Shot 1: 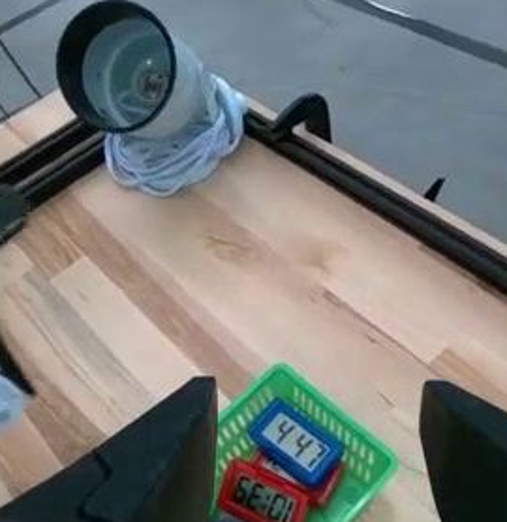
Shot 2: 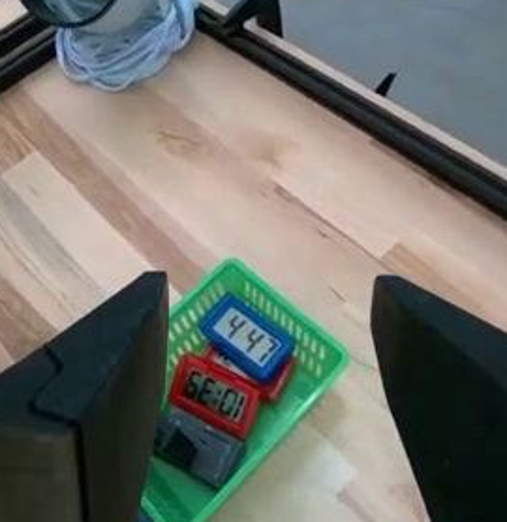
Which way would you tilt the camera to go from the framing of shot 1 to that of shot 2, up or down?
down
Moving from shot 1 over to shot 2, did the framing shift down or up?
down
